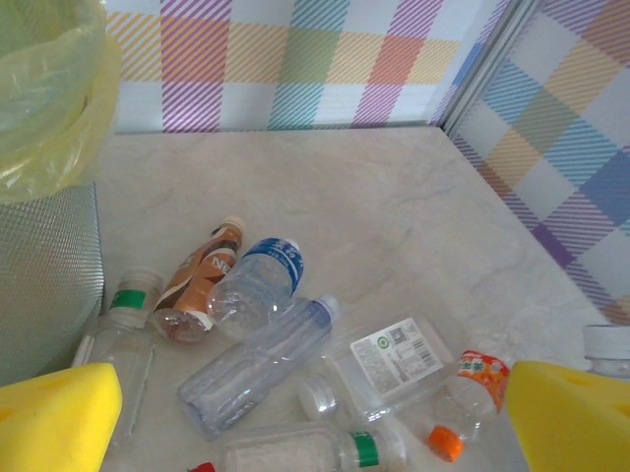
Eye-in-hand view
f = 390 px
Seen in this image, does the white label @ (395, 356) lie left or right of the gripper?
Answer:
Right
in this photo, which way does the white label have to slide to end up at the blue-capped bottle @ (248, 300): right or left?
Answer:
Left
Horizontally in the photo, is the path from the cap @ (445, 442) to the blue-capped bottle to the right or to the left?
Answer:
Left
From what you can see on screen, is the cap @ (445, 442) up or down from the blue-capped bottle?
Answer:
Down
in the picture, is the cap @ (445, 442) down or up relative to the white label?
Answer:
Down
